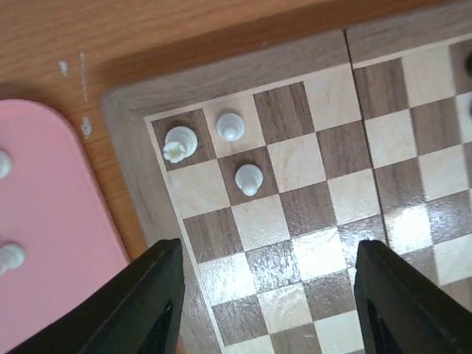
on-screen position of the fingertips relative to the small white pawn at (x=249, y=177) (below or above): below
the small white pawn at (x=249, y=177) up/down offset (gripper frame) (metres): down: 0.04
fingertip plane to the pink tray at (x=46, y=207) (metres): 0.12
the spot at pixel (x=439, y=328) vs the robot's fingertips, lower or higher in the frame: lower
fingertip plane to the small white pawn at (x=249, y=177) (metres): 0.11
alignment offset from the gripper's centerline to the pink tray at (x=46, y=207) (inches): left: 6 / down: 3
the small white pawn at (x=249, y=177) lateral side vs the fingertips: left
